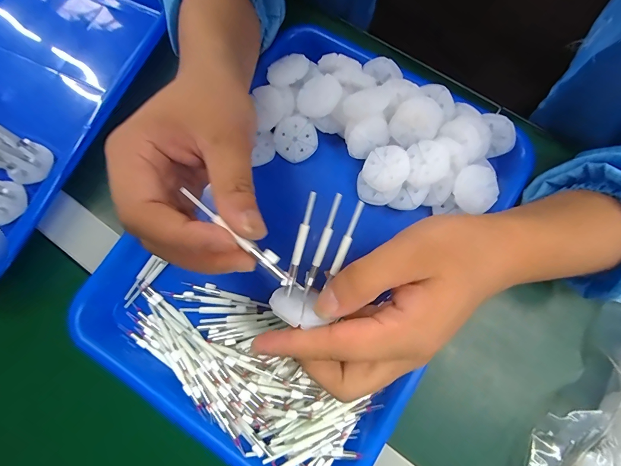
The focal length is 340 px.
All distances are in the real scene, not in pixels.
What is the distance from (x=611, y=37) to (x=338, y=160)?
18.9cm

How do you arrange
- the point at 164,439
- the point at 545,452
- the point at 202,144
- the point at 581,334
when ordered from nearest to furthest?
the point at 202,144 < the point at 545,452 < the point at 581,334 < the point at 164,439

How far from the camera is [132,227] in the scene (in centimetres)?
16.1

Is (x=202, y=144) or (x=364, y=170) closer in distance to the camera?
(x=202, y=144)

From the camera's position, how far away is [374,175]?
0.27m

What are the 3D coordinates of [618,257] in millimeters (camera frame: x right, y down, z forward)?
(190, 15, 203)

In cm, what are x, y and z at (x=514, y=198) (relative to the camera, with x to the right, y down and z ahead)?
(16.4, -2.8, 26.7)

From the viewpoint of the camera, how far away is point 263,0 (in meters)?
0.28

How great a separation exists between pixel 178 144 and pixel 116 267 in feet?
0.49

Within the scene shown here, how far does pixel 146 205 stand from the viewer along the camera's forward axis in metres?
0.16

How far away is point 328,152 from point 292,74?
7.4 centimetres

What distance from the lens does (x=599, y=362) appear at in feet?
0.84

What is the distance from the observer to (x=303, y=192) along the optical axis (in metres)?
0.30

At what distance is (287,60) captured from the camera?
11.79 inches

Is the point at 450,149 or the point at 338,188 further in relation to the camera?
the point at 338,188

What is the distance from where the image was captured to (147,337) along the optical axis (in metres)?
0.27

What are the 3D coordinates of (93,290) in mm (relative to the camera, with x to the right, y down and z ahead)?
(-169, 45, 266)

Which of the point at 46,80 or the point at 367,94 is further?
the point at 46,80

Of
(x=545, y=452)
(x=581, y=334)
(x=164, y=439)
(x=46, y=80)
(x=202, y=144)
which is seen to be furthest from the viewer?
(x=164, y=439)

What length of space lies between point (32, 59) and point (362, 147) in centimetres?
34.7

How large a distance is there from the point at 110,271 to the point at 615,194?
1.204ft

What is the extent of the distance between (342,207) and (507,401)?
0.20 meters

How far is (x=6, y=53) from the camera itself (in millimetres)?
351
